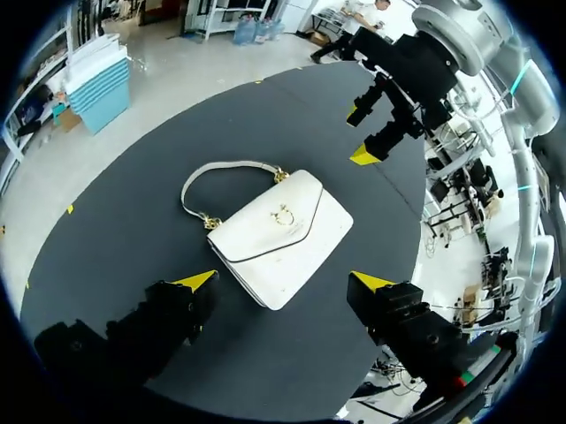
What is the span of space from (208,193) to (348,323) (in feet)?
1.16

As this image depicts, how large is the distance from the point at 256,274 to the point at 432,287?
237.3cm

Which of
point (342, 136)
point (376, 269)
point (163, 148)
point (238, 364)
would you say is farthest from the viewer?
point (342, 136)

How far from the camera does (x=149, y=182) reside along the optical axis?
0.26 metres

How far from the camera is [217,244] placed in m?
0.22

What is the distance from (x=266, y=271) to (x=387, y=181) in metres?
0.45

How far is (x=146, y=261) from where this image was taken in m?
0.22

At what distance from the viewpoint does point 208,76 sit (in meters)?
1.55

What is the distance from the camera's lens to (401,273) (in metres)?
0.39

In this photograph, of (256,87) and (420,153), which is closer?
(256,87)

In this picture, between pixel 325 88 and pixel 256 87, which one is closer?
pixel 256 87

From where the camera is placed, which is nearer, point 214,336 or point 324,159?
point 214,336

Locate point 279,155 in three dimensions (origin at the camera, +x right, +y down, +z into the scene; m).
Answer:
(-0.006, -0.112, 0.377)

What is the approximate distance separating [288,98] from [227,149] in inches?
10.80

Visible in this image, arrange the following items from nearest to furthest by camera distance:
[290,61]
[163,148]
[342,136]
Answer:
1. [163,148]
2. [342,136]
3. [290,61]

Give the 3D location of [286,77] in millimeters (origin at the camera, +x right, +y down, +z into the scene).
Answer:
(14, -456, 526)

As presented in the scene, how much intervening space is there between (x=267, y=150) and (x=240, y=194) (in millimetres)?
118

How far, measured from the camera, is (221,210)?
29.4cm

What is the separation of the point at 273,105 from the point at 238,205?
0.30m

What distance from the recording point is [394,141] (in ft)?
0.67

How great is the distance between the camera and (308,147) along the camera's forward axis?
1.364 feet

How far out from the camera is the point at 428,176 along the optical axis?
5.440 ft

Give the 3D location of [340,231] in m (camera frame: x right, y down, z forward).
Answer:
(0.092, 0.035, 0.290)
